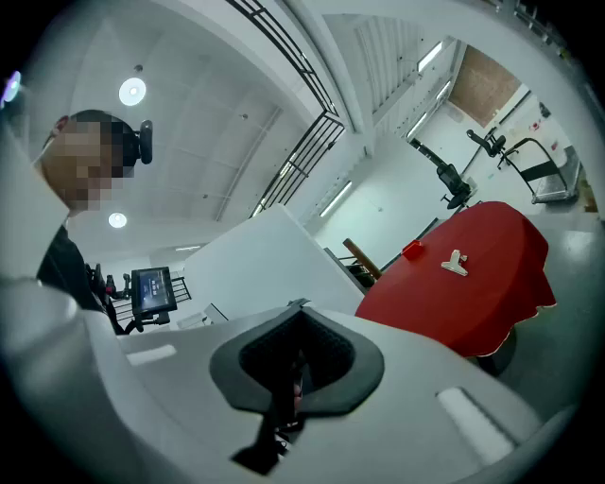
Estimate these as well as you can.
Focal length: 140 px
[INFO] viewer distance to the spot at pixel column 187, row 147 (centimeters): 329.8
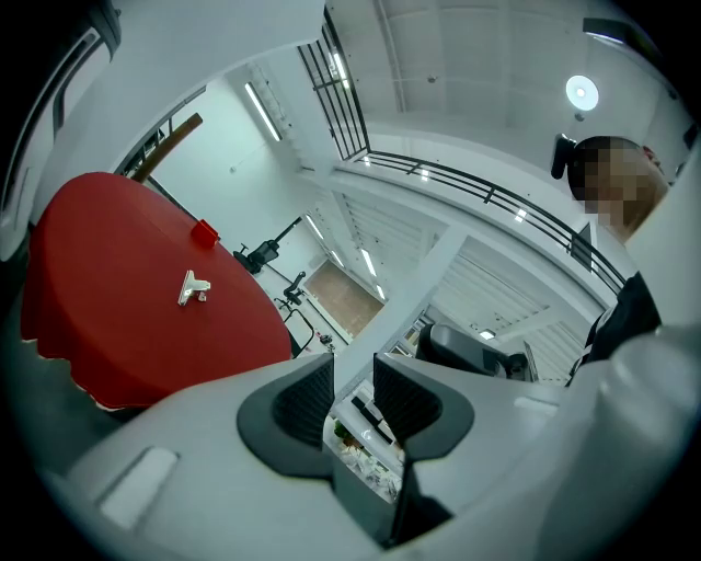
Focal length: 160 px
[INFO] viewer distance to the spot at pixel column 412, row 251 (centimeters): 310.0
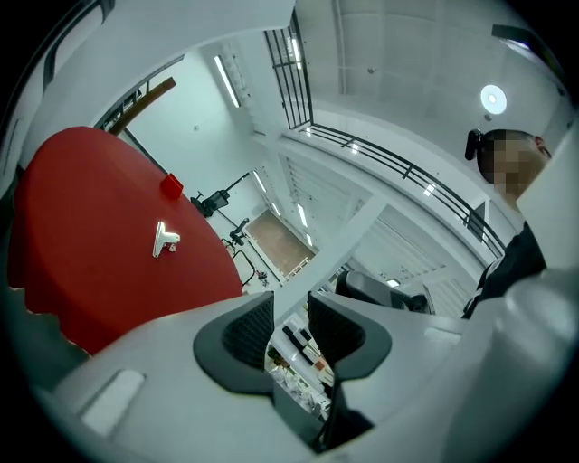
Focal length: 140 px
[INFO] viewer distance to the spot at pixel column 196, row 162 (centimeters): 291.8
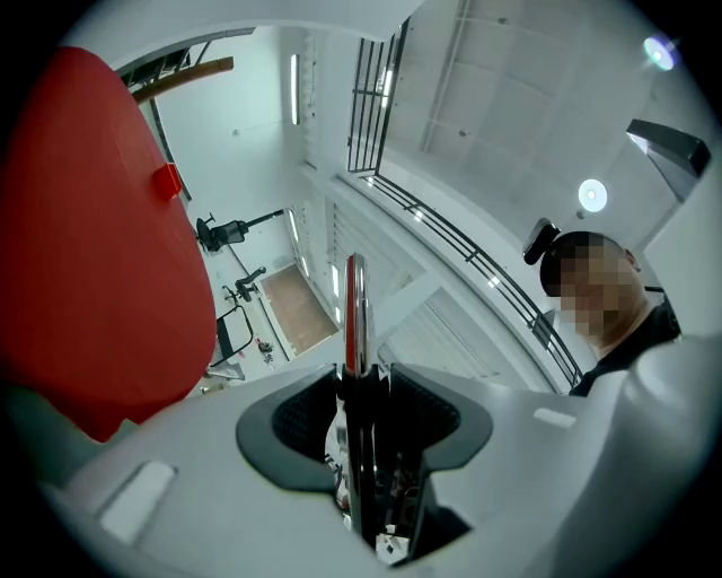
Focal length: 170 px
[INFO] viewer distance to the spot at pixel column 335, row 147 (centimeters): 229.5
